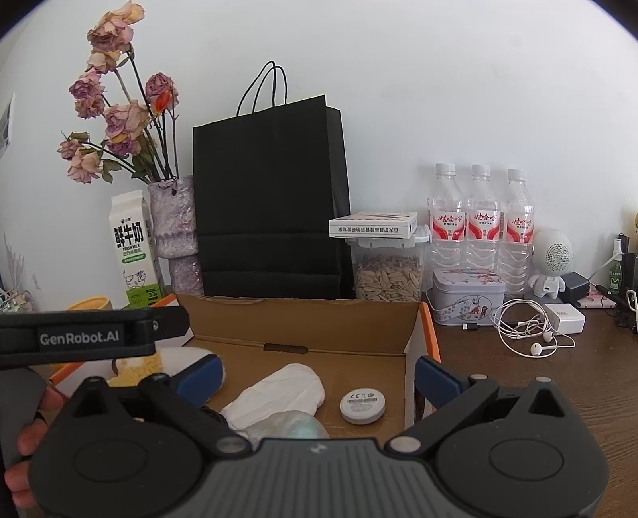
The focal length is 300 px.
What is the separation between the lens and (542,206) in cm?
40.1

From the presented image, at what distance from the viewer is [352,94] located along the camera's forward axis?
432 mm

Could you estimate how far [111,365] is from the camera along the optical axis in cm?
25.7

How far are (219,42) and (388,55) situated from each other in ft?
1.18

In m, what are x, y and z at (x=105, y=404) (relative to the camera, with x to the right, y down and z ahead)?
(-0.058, 0.032, 0.060)

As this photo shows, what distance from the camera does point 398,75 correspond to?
39.8cm

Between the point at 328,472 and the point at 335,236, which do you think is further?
the point at 335,236

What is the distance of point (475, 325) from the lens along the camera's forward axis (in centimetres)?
36.9

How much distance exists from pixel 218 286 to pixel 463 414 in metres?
0.49

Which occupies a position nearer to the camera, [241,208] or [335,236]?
[335,236]

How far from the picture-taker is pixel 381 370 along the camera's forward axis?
307 millimetres

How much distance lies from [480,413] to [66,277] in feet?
4.39

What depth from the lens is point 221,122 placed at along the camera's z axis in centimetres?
41.4

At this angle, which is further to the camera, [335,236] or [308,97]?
[308,97]

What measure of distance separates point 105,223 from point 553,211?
3.587ft

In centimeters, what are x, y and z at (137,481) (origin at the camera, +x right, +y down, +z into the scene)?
(-3.3, 3.5, 3.8)

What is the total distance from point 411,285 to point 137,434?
1.278 feet

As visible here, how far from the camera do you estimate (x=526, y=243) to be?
391mm

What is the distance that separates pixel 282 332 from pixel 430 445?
1.018ft

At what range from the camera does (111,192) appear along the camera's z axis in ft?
2.13

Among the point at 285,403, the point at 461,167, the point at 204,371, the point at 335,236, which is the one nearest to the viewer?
the point at 204,371

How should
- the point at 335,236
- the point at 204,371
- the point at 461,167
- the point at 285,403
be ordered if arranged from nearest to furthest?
the point at 204,371
the point at 285,403
the point at 335,236
the point at 461,167

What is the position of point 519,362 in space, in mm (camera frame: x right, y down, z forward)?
(235, 88, 284)
